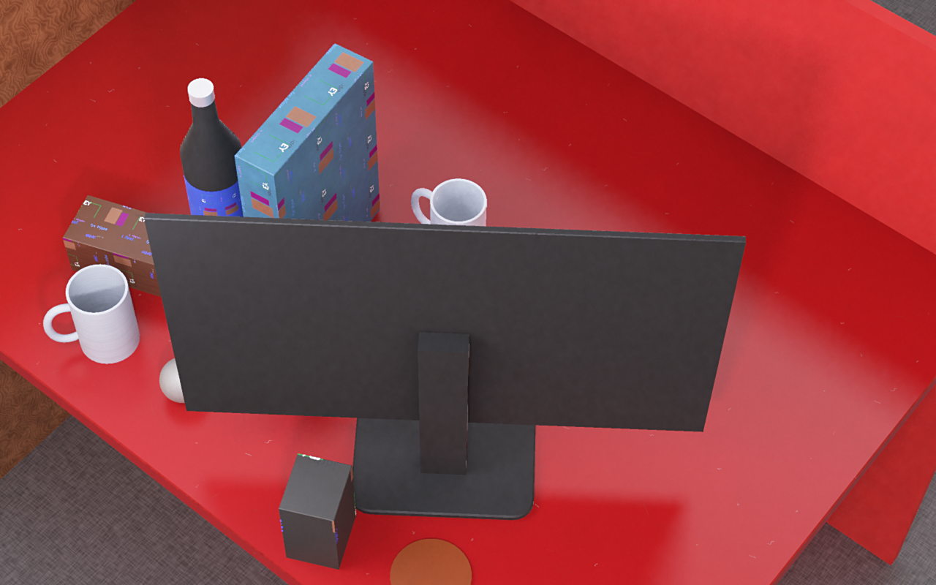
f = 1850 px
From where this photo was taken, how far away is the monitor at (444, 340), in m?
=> About 2.02 m.
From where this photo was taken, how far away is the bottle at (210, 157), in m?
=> About 2.25 m.
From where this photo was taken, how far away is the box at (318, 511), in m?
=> About 2.07 m.
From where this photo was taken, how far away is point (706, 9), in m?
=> About 2.42 m.
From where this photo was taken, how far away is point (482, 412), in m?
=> About 2.16 m.
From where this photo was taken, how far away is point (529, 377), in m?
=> About 2.09 m.
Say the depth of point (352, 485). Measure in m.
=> About 2.14 m.
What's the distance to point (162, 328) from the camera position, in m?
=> About 2.36 m.
